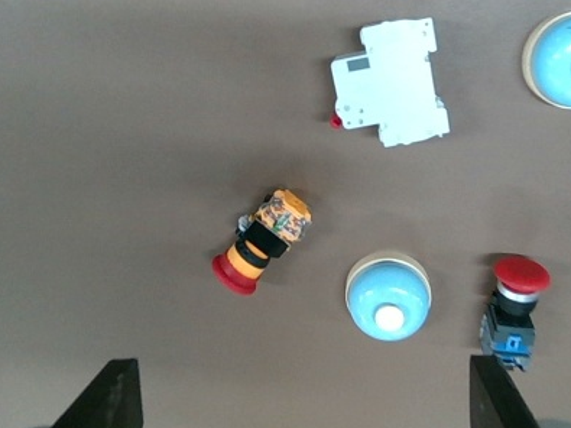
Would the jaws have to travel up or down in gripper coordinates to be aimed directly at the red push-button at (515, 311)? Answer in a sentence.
It's down in the gripper's frame.

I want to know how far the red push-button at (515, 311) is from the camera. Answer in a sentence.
I'd say 38.8 cm.

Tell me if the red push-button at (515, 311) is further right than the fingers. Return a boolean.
True

